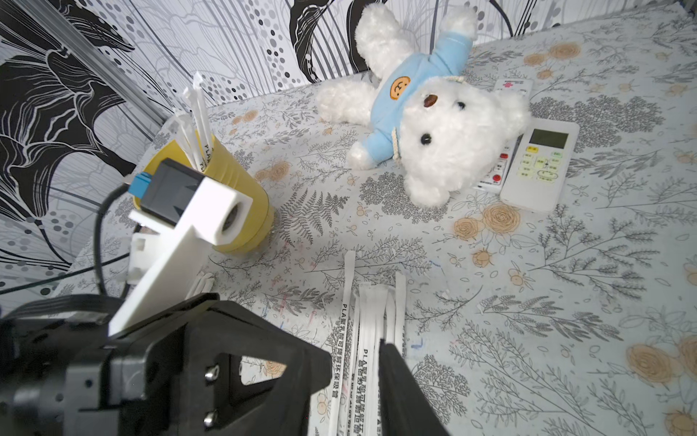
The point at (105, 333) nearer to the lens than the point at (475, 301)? yes
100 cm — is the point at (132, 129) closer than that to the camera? yes
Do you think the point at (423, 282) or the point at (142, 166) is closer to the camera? the point at (423, 282)
